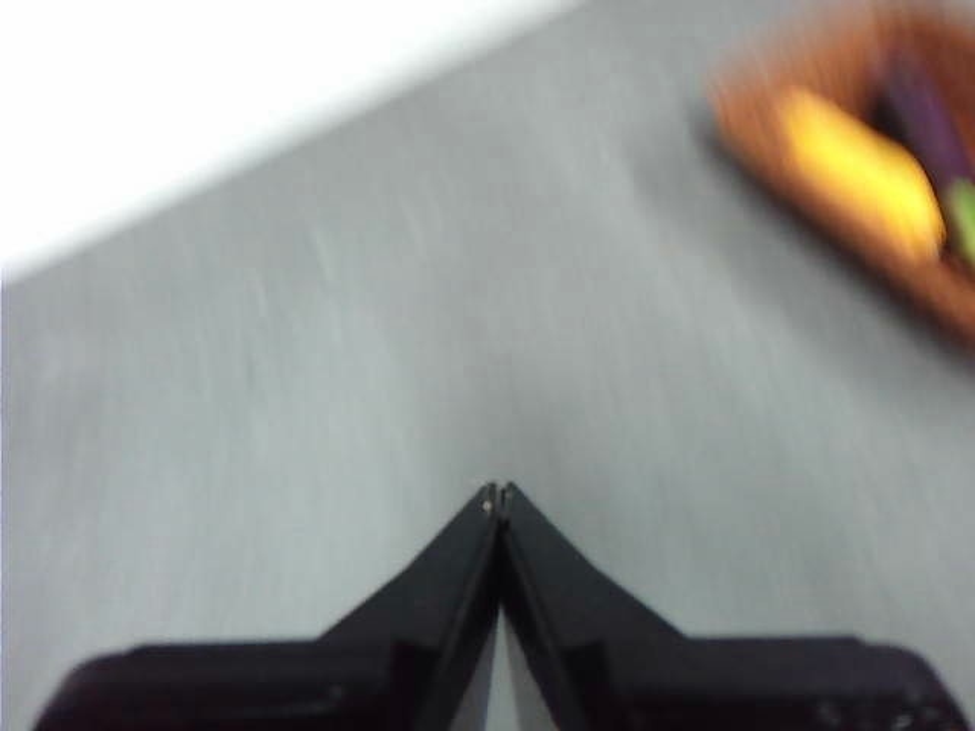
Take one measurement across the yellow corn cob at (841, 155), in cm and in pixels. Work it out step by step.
Real size: about 15.1 cm
Edges: (779, 109), (945, 232)
Apparent size = sqrt((945 - 779)^2 + (232 - 109)^2) = 207 px
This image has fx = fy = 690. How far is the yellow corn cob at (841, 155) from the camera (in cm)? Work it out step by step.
Depth = focal length * real size / apparent size = 690 * 15.1 / 207 = 50.3 cm
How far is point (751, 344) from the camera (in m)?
0.470
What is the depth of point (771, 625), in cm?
37.1
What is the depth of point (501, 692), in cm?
38.2
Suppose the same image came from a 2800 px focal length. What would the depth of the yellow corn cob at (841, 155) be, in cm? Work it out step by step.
Depth = focal length * real size / apparent size = 2800 * 15.1 / 207 = 204.3 cm
